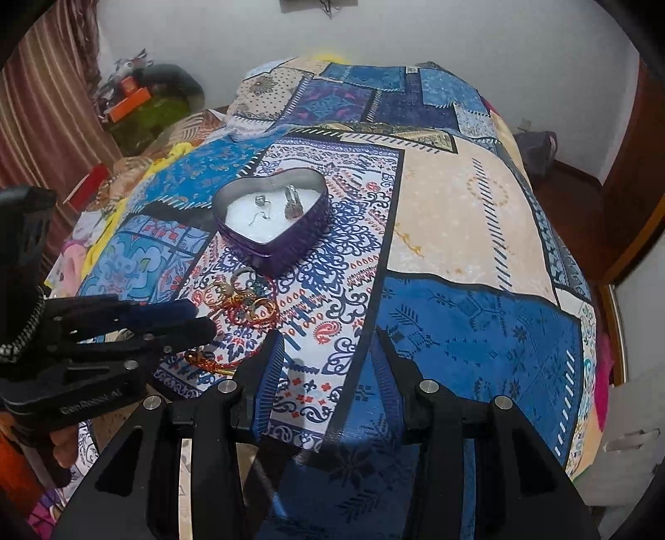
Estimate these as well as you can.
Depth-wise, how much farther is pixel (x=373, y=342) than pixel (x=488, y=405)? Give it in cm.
4.9 centimetres

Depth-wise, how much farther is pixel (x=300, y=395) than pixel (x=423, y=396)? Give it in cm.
5.3 centimetres

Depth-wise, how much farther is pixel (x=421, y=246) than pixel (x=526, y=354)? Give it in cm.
7.7 centimetres

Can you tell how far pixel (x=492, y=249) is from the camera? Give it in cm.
19.1 centimetres

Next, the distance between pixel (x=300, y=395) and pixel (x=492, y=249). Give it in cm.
19.5 centimetres

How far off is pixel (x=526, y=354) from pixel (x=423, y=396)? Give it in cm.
11.6 centimetres

